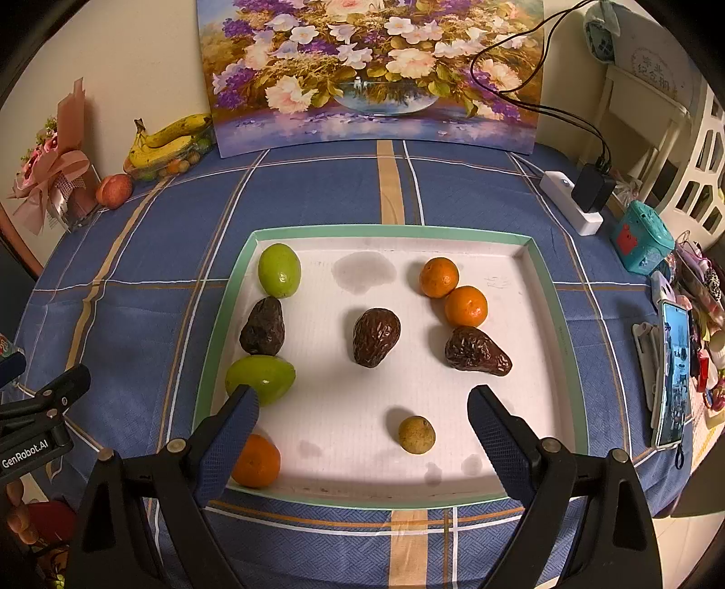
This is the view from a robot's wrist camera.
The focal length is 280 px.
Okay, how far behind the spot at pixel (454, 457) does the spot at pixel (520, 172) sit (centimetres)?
approximately 19 cm
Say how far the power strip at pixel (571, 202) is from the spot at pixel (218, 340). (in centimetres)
approximately 46 cm
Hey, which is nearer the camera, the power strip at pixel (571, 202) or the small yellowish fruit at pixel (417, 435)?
the small yellowish fruit
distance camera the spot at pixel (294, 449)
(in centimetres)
approximately 18 cm
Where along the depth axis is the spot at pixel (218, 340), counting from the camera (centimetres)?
approximately 20 cm
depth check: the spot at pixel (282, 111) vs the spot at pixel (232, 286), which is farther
the spot at pixel (282, 111)
